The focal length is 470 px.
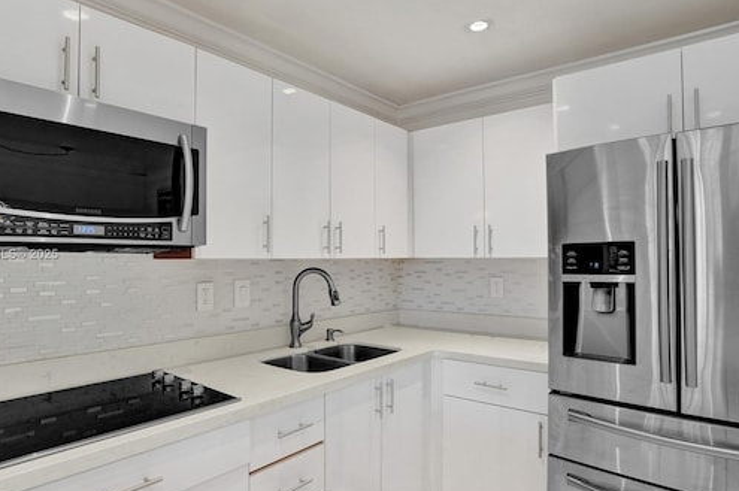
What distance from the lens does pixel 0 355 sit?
1.47 metres

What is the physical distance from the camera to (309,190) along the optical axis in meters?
2.16

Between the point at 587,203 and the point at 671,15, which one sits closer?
the point at 587,203

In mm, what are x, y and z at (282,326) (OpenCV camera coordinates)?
(-457, 424, 2453)

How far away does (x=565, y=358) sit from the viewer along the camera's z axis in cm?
182

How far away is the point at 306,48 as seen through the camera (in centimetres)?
240

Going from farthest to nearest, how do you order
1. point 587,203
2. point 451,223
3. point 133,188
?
point 451,223, point 587,203, point 133,188

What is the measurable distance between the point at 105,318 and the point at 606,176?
1.92m

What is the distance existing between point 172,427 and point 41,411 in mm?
453

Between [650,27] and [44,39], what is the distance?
7.97 ft

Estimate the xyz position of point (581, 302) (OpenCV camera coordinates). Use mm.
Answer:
(777, 211, 1782)

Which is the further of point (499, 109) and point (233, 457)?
point (499, 109)

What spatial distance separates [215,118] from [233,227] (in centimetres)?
41

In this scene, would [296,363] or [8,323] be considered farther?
[296,363]

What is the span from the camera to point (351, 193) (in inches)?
95.8

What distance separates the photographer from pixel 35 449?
108cm

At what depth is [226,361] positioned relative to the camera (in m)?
2.07

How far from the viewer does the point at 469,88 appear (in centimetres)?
299

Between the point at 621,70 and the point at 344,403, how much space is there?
172 cm

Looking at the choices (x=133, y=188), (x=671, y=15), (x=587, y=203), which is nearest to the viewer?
(x=133, y=188)

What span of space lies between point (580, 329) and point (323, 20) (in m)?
1.67

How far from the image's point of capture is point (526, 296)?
280 cm

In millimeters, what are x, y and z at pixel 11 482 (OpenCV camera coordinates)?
(-773, 512, 969)
